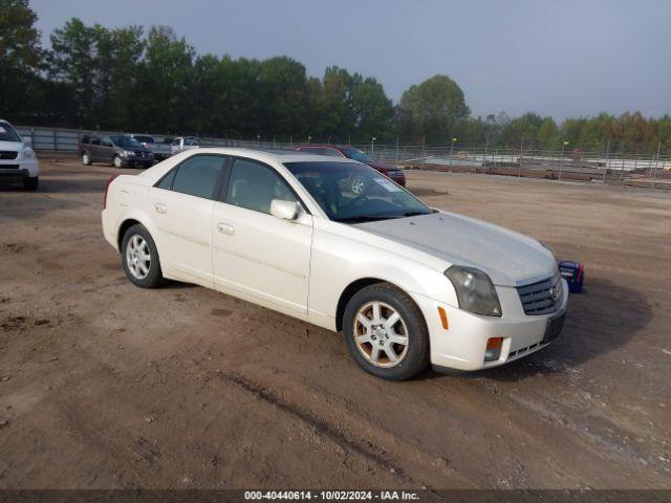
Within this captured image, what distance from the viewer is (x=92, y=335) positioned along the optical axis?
4.45m

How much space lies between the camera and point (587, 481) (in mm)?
2863

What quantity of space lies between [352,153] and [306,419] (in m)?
17.1

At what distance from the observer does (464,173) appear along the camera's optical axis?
130ft

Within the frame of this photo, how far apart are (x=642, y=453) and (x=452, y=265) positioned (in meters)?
1.55

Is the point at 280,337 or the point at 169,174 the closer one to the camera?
the point at 280,337

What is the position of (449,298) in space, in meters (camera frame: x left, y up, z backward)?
(-0.74, -0.30, -3.53)

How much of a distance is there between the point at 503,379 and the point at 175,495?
2476mm

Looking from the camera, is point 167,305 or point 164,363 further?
point 167,305

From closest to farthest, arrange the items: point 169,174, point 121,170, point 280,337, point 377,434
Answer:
point 377,434 → point 280,337 → point 169,174 → point 121,170

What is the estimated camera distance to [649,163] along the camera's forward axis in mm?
33906

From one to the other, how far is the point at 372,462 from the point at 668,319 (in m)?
4.32

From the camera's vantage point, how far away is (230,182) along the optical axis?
16.2ft

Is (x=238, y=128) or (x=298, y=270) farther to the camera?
(x=238, y=128)

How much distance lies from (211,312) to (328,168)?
175 cm

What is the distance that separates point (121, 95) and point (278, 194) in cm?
5883

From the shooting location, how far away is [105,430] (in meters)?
3.11

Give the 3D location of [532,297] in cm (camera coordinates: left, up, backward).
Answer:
(-138, -32, -381)

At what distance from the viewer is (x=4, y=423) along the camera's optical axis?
10.2 ft

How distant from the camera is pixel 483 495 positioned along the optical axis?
2.72 meters

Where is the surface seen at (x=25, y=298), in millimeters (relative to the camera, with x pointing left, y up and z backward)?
(3059, -461, -5344)

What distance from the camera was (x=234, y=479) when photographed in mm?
2732

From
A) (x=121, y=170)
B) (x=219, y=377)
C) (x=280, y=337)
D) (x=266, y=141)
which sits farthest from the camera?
(x=266, y=141)
